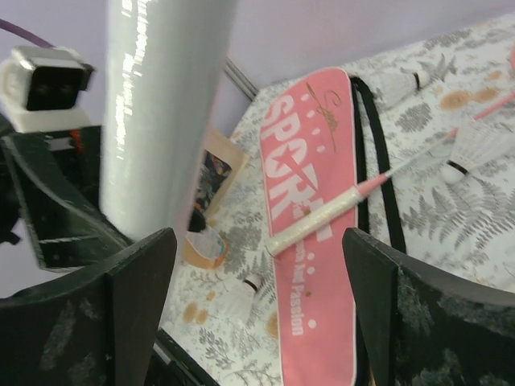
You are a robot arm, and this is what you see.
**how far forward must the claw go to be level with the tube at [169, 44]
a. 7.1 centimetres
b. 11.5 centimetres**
a. 7.1 centimetres

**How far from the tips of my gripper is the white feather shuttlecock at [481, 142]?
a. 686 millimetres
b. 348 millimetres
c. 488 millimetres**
b. 348 millimetres

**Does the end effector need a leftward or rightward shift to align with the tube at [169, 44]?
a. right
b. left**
b. left

